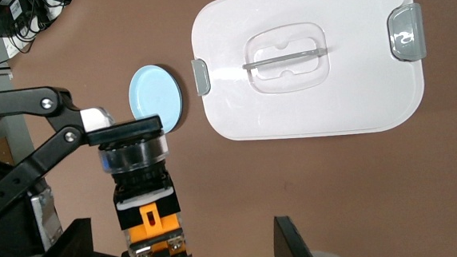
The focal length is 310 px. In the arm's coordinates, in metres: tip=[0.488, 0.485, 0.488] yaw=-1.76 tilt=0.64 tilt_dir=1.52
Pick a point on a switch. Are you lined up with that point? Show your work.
Switch: pixel (145, 198)
Spot straight below the gripper: (182, 223)
Error right in the image ~ -0.012 m
Error up in the image ~ 0.017 m
Image right, in the arm's axes = (cos(yaw), sin(yaw)) = (cos(-1.76), sin(-1.76)) = (-0.188, -0.982)
Image up, in the arm's axes = (-sin(yaw), cos(yaw)) = (0.982, -0.188)
Move = error right * image right + error up * image up = -0.012 * (-0.188, -0.982) + 0.017 * (0.982, -0.188) = (0.019, 0.009) m
Target = tip + move = (0.488, 0.485) + (0.019, 0.009) = (0.507, 0.494) m
Length of the move = sqrt(0.019**2 + 0.009**2) = 0.021 m
Lined up (within 0.02 m)? 0.021 >= 0.02, so no
